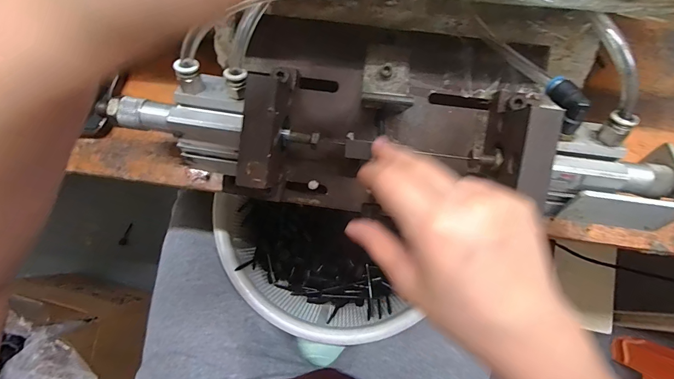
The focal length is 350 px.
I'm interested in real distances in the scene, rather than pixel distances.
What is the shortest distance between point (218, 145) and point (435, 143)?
0.549ft

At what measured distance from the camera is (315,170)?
28.8 cm

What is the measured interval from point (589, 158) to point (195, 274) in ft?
1.48

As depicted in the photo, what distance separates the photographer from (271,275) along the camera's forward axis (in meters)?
0.52

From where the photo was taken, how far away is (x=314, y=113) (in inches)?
10.98

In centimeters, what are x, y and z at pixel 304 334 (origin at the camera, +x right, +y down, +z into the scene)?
(-4.2, 18.9, 46.0)

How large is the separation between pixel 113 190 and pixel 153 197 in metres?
0.10

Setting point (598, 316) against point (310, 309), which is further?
point (598, 316)

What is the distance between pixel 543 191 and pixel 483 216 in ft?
0.26

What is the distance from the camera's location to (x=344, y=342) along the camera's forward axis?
0.46 metres

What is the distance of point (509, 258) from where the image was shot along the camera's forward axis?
15.9cm

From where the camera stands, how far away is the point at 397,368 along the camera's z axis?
0.42 metres

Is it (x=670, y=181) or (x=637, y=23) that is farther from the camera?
(x=637, y=23)

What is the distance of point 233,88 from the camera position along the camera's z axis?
22.5 centimetres

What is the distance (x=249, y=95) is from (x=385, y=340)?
361 millimetres

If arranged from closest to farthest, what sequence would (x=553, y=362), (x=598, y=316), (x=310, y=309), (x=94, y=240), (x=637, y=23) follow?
(x=553, y=362)
(x=637, y=23)
(x=310, y=309)
(x=598, y=316)
(x=94, y=240)

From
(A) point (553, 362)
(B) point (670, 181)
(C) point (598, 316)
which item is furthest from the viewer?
(C) point (598, 316)

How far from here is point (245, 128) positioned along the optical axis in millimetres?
219

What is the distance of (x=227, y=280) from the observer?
1.527 ft

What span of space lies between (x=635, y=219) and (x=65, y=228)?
116.8 cm

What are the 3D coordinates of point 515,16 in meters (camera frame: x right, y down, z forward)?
(0.146, -0.142, 0.280)

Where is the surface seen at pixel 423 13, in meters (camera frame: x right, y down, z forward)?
(0.071, -0.145, 0.282)
